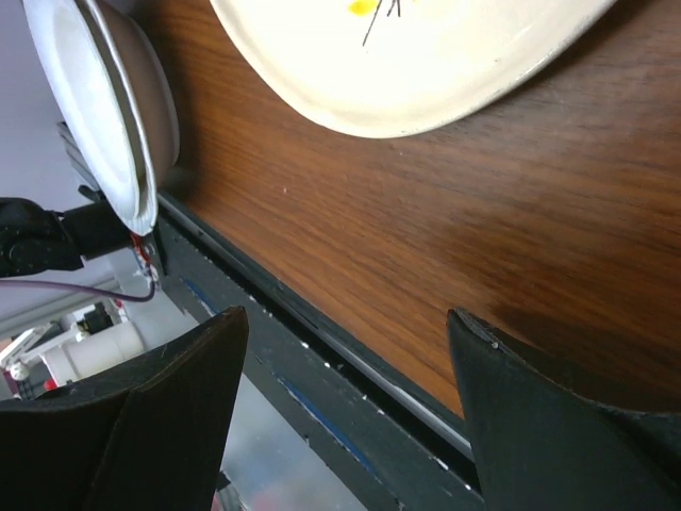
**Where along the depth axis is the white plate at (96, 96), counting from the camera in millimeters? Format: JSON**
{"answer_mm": 330}

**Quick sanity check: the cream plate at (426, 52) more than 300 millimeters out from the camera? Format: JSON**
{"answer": false}

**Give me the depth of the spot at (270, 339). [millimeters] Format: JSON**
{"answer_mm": 321}

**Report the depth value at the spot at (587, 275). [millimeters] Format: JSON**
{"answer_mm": 120}

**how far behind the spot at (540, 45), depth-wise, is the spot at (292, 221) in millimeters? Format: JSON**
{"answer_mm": 143}

